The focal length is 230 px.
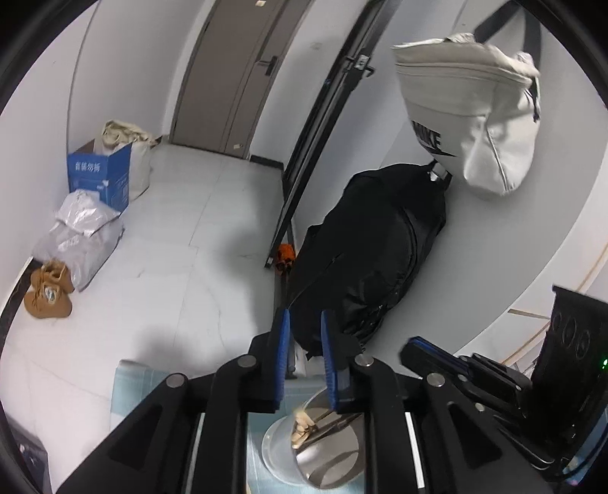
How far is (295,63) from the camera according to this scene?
152.6cm

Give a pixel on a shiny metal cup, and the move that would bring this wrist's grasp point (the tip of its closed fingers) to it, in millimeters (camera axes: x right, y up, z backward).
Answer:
(322, 456), offset (20, -167, -46)

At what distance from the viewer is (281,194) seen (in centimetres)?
178.3

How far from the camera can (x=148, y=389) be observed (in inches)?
9.10

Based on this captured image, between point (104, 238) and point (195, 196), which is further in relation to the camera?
point (195, 196)

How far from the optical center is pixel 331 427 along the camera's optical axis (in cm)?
17.7

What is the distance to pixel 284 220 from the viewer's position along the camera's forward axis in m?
0.948

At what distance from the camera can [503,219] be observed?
257 mm

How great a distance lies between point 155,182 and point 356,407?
1.687 m

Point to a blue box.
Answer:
(99,174)

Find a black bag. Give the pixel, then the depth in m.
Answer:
(372, 246), 0.371 m

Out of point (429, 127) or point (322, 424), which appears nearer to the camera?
point (322, 424)

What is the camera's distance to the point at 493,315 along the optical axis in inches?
9.96

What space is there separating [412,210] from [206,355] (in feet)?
2.393

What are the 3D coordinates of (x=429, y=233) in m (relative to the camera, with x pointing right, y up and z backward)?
(0.210, 0.043, -0.348)

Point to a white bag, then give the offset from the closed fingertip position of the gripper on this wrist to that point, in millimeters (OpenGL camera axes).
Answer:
(467, 111), offset (180, 198, -40)

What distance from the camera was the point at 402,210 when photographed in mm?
340

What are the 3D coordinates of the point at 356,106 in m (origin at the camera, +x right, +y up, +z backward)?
(0.231, 0.671, -0.851)

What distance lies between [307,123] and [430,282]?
1.770m

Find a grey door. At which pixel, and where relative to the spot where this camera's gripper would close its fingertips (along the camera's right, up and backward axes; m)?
(235, 75), offset (-0.604, 1.664, -1.408)

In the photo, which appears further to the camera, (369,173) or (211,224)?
(211,224)

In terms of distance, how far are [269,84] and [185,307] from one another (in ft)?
6.378
